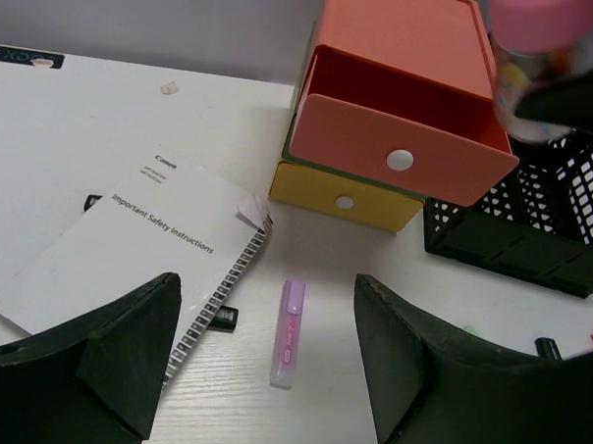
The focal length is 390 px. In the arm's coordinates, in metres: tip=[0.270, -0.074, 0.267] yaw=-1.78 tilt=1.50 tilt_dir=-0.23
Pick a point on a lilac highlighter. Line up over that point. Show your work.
Lilac highlighter: at (292, 303)
Spot straight below the gripper: (203, 411)
Gap right in the picture: about 0.080 m
Gap up in the picture: about 0.112 m
Picture right, in the arm's axes = (cos(yaw), sin(yaw)) = (cos(-1.78), sin(-1.78)) = (-0.208, -0.978)
Picture up, in the arm's axes = (-sin(yaw), cos(yaw)) = (0.978, -0.208)
Move = gap right * picture right + gap up * picture up = 0.080 * (-0.208, -0.978) + 0.112 * (0.978, -0.208) = (0.093, -0.102) m
Goal = tip + move = (0.270, -0.074) + (0.093, -0.102) = (0.363, -0.176) m
Distance to move = sqrt(0.093^2 + (-0.102)^2) = 0.138 m
Lined up before moving (within 0.02 m)? 0.138 >= 0.02, so no
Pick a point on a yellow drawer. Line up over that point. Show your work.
Yellow drawer: at (316, 190)
Spot straight below the gripper: (203, 411)
Gap right in the picture: about 0.105 m
Gap up in the picture: about 0.254 m
Picture right, in the arm's axes = (cos(yaw), sin(yaw)) = (cos(-1.78), sin(-1.78)) = (-0.208, -0.978)
Picture up, in the arm's axes = (-sin(yaw), cos(yaw)) = (0.978, -0.208)
Move = gap right * picture right + gap up * picture up = 0.105 * (-0.208, -0.978) + 0.254 * (0.978, -0.208) = (0.227, -0.156) m
Goal = tip + move = (0.270, -0.074) + (0.227, -0.156) = (0.497, -0.230) m
Distance to move = sqrt(0.227^2 + (-0.156)^2) = 0.275 m
Lined up before moving (within 0.02 m)? 0.275 >= 0.02, so no
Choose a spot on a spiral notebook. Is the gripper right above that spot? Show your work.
Spiral notebook: at (174, 218)
Spot straight below the gripper: (203, 411)
Gap right in the picture: about -0.059 m
Gap up in the picture: about 0.195 m
Picture right, in the arm's axes = (cos(yaw), sin(yaw)) = (cos(-1.78), sin(-1.78)) = (-0.208, -0.978)
Picture up, in the arm's axes = (-sin(yaw), cos(yaw)) = (0.978, -0.208)
Move = gap right * picture right + gap up * picture up = -0.059 * (-0.208, -0.978) + 0.195 * (0.978, -0.208) = (0.203, 0.017) m
Goal = tip + move = (0.270, -0.074) + (0.203, 0.017) = (0.473, -0.057) m
Distance to move = sqrt(0.203^2 + 0.017^2) = 0.204 m
Lined up (within 0.02 m)? 0.204 >= 0.02, so no
